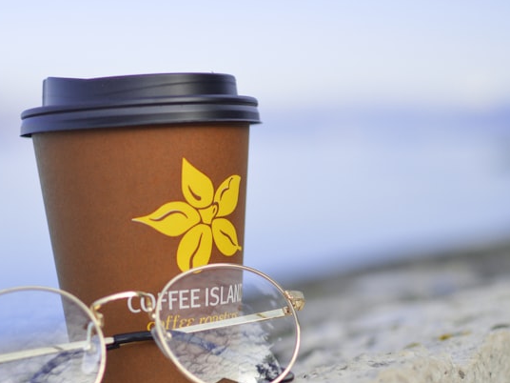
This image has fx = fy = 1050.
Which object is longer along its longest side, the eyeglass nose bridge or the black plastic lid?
The black plastic lid
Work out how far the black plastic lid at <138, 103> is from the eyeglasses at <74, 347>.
0.089 metres
